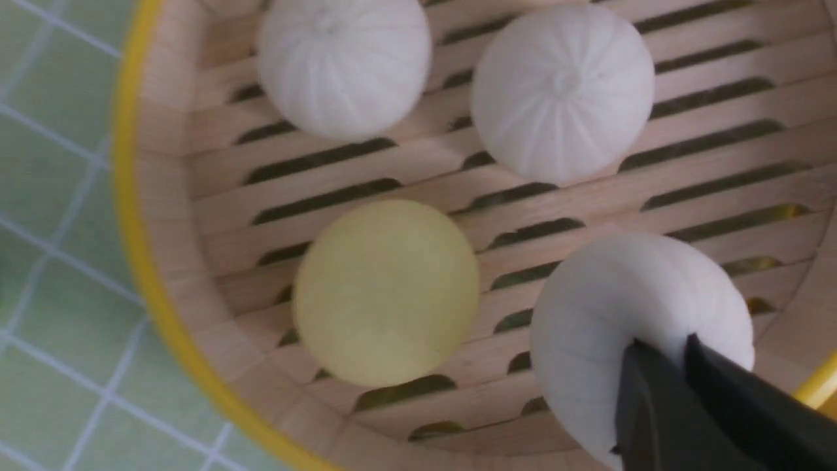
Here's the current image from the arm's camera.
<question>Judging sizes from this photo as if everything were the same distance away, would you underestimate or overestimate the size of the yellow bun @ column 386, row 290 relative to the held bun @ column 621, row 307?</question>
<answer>underestimate</answer>
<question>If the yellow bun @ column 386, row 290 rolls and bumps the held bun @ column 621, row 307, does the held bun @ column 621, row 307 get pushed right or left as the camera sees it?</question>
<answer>right</answer>
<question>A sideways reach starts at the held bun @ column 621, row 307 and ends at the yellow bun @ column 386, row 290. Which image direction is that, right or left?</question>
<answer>left</answer>
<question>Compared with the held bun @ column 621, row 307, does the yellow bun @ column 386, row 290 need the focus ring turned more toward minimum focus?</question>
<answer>no</answer>
